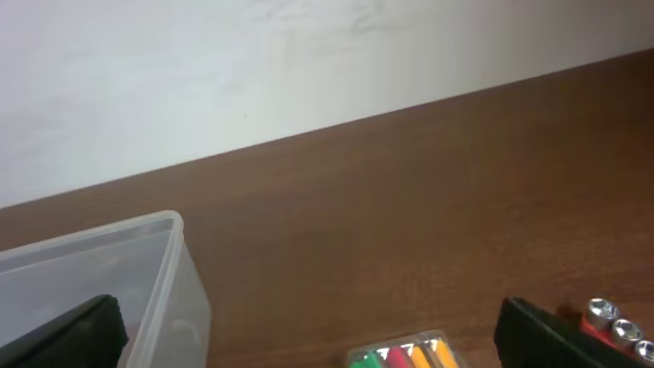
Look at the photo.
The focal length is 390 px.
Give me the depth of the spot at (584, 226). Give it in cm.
34.1
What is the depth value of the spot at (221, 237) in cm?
43.2
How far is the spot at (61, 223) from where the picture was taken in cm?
54.0
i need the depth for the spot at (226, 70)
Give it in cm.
56.8
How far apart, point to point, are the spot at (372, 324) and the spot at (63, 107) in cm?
55.6
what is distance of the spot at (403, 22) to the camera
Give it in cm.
56.5
